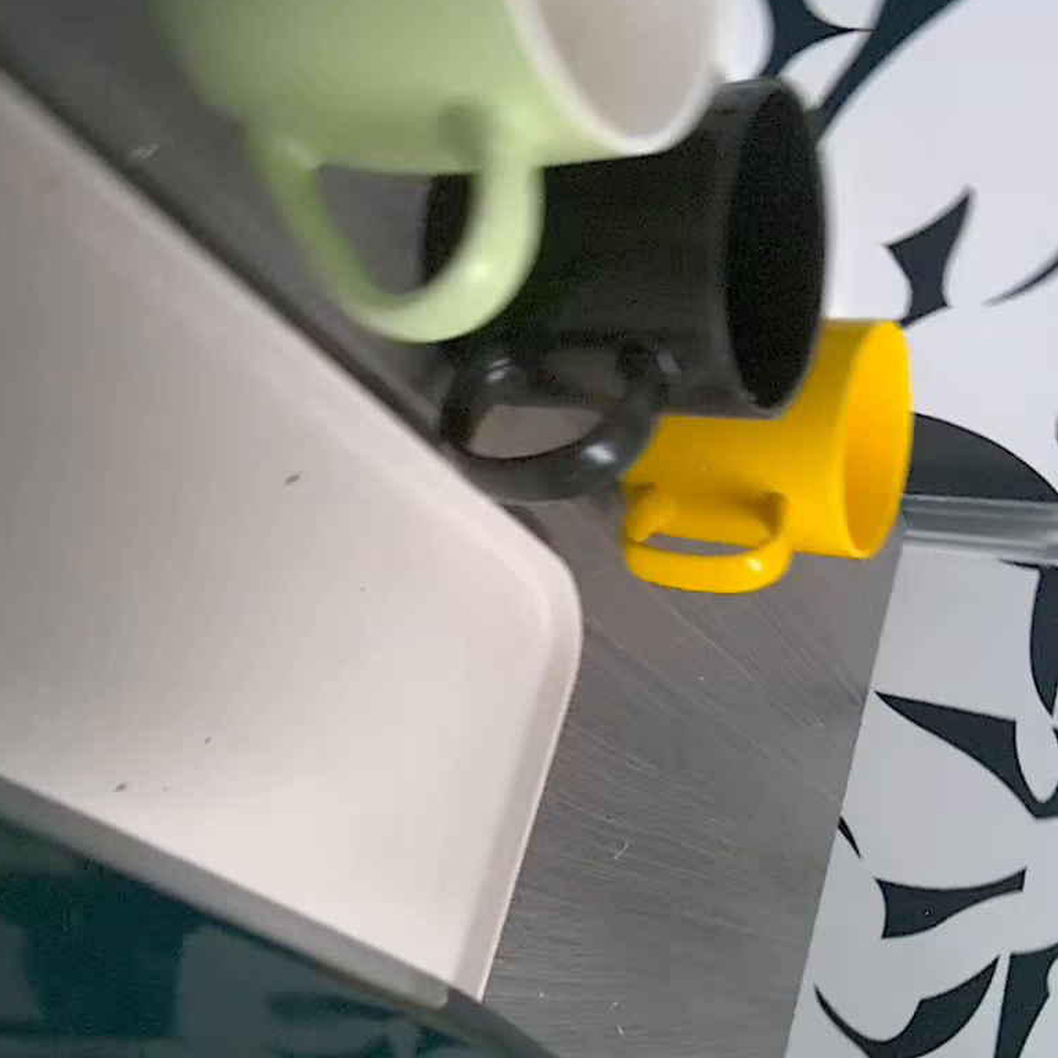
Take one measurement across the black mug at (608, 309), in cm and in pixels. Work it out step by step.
Actual span ≈ 12.1 cm
Endpoints: (452, 375), (824, 219)
Span in pixels = √((824 − 452)² + (375 − 219)²) = 403 px
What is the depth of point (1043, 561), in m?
0.763
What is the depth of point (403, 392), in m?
0.278
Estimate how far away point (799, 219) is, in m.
0.281
